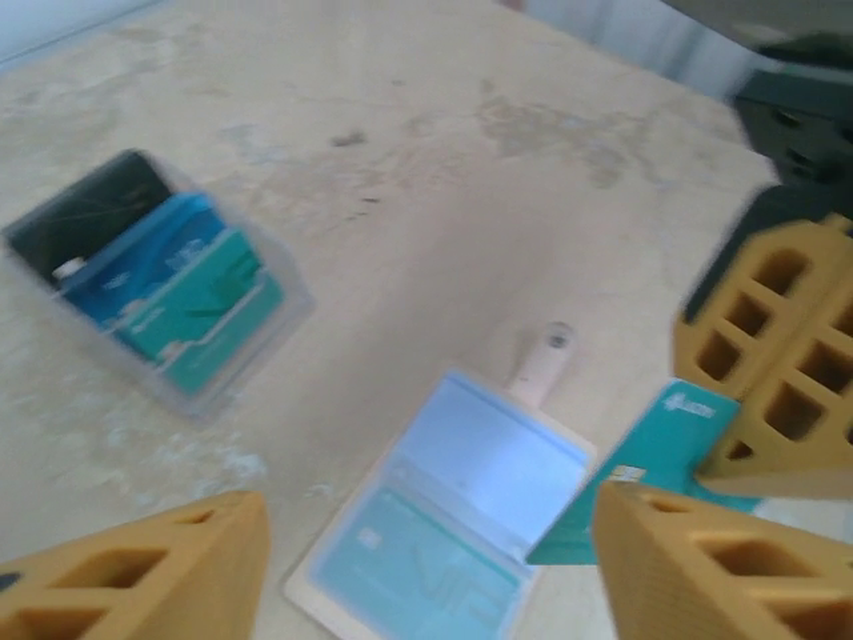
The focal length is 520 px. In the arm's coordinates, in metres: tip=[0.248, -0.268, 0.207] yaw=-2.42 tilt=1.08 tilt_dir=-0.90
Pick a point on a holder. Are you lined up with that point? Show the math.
Holder: pixel (460, 502)
Where the gripper would land, going straight down: (380, 618)
Error right in the picture ≈ 0.040 m
Error up in the picture ≈ 0.056 m
Picture right, in the arm's axes = (cos(yaw), sin(yaw)) = (cos(-2.42), sin(-2.42)) = (-0.751, -0.661)
Picture up, in the arm's axes = (-sin(yaw), cos(yaw)) = (0.661, -0.751)
Move = error right × picture right + error up × picture up = 0.040 × (-0.751, -0.661) + 0.056 × (0.661, -0.751) = (0.007, -0.068) m
Target = tip + move = (0.248, -0.268) + (0.007, -0.068) = (0.255, -0.336) m
Length of the move = √(0.007² + (-0.068)²) = 0.068 m
Lined up (within 0.02 m)? 0.068 ≥ 0.02, so no
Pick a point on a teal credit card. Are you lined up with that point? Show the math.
Teal credit card: pixel (405, 560)
Where the gripper would land, going straight down: (380, 618)
Error right in the picture ≈ 0.012 m
Error up in the picture ≈ 0.026 m
Picture right, in the arm's axes = (cos(yaw), sin(yaw)) = (cos(-2.42), sin(-2.42)) = (-0.751, -0.661)
Picture up, in the arm's axes = (-sin(yaw), cos(yaw)) = (0.661, -0.751)
Move = error right × picture right + error up × picture up = 0.012 × (-0.751, -0.661) + 0.026 × (0.661, -0.751) = (0.008, -0.027) m
Target = tip + move = (0.248, -0.268) + (0.008, -0.027) = (0.256, -0.295) m
Length of the move = √(0.008² + (-0.027)²) = 0.028 m
Lined up (within 0.02 m)? 0.028 ≥ 0.02, so no
